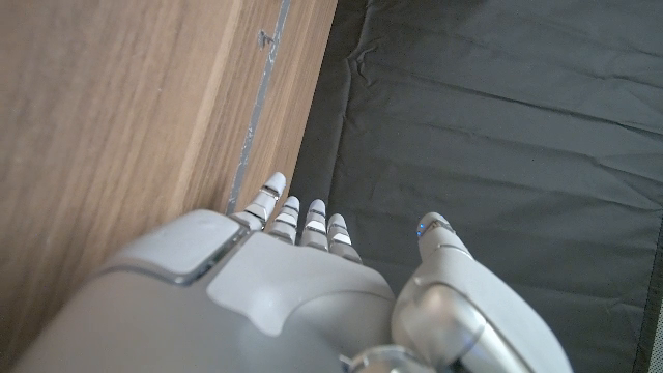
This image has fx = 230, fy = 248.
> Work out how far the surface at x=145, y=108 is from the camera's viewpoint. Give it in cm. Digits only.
11.2
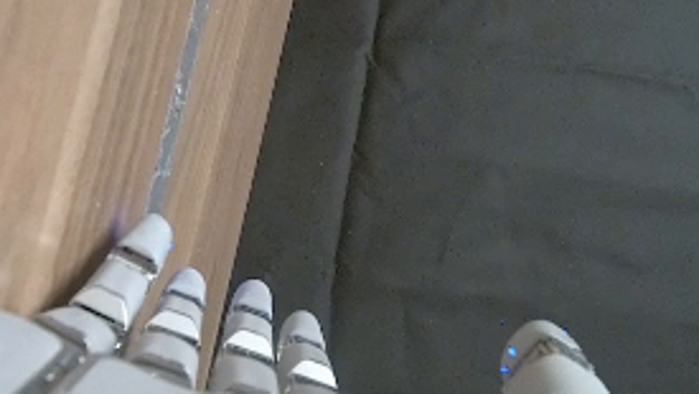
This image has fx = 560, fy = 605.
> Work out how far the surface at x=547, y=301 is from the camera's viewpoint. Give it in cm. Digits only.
50.1
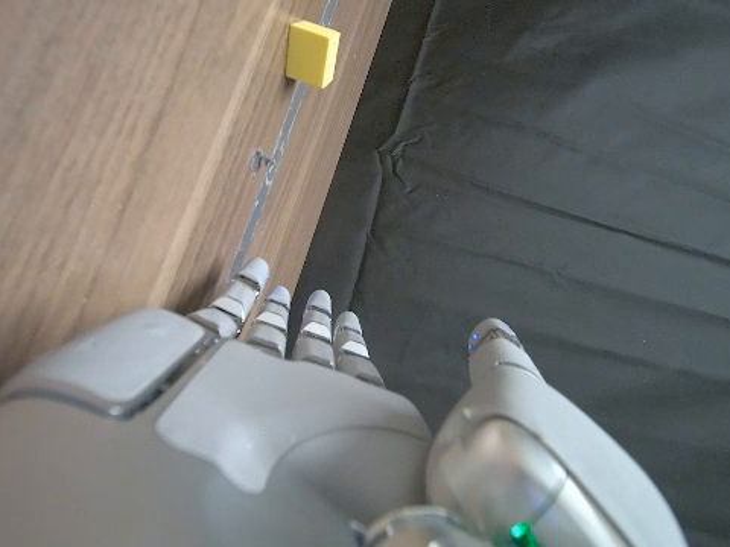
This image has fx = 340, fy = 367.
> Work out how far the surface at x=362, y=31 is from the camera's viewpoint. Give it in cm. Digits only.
40.1
